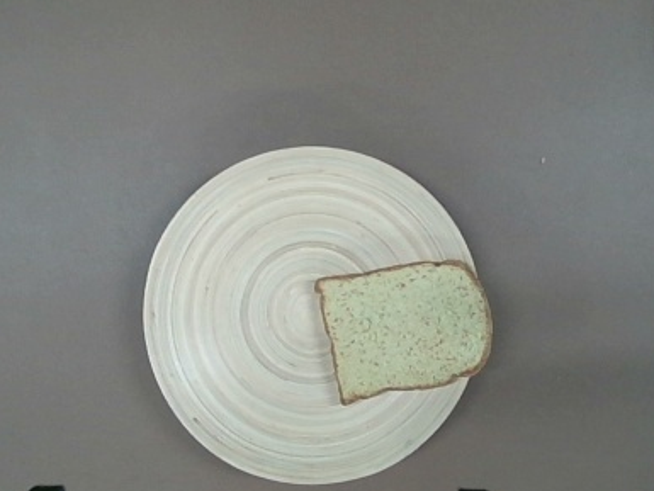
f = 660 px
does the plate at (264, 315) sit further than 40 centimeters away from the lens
yes
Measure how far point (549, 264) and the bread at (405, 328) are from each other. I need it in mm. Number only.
162
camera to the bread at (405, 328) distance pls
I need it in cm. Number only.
58
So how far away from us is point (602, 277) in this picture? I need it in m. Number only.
0.64
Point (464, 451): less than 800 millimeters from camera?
yes
